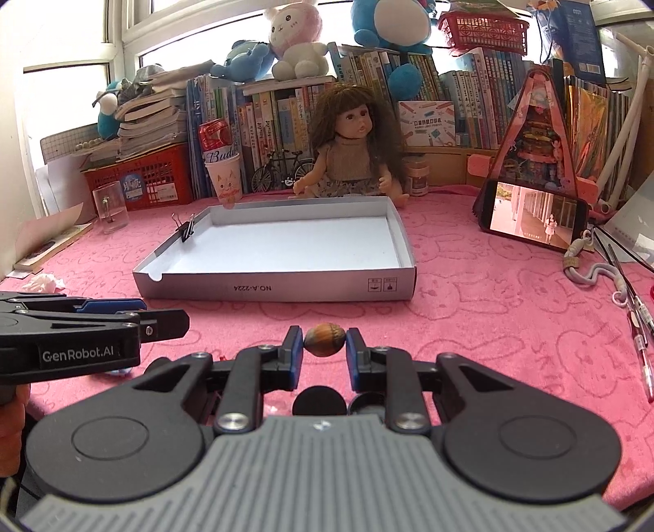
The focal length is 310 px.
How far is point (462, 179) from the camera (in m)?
0.579
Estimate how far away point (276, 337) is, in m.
0.251
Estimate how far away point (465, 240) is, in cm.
38.2
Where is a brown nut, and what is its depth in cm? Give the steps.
Position in the image: (325, 345)
Opposite edges: (324, 323), (324, 357)
Apparent span = 357 - 323 = 34 px
Real span ~ 1.7 cm
Depth = focal length * real span / apparent span = 310 * 1.7 / 34 = 15.5 cm
